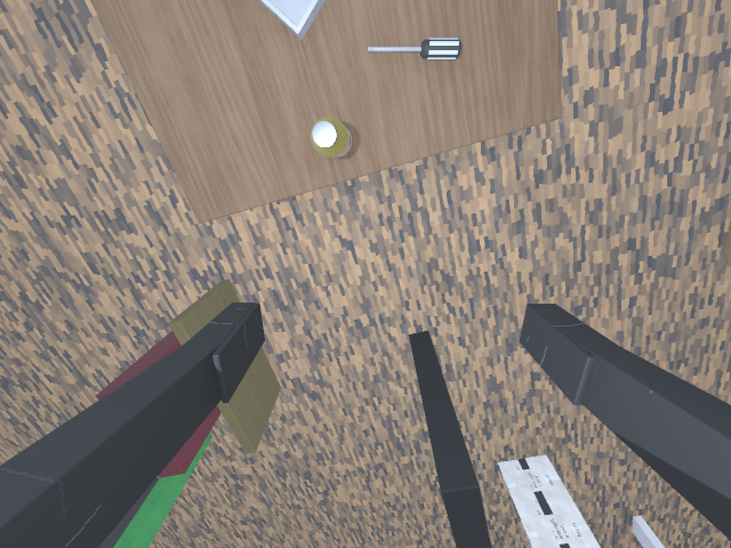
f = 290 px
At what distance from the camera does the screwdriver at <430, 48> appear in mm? 429 millimetres
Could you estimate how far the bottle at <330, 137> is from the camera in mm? 368 millimetres
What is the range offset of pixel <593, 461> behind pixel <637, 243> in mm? 560 millimetres
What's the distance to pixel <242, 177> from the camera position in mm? 523 millimetres
